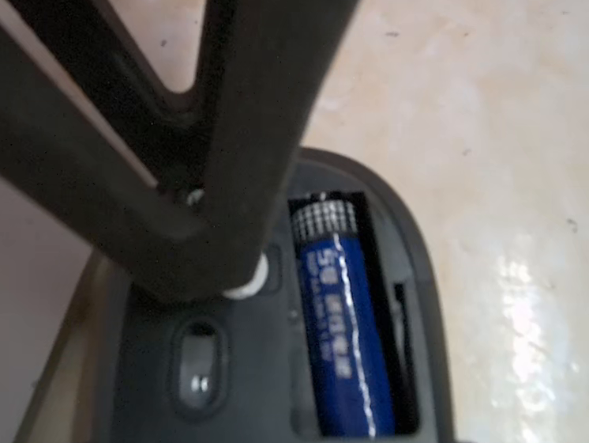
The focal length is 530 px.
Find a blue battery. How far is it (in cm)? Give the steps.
Pixel: (354, 405)
Opposite edges: (305, 322), (372, 312)
Size in pixels = √((372 − 305)² + (322 − 312)²) = 68 px
Actual size ≈ 1.1 cm
Distance from the camera = focal length × actual size / size in pixels = 530 × 1.1 / 68 = 8.6 cm
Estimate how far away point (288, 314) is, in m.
0.085
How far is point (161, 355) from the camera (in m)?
0.082
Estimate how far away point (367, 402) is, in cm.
7.9
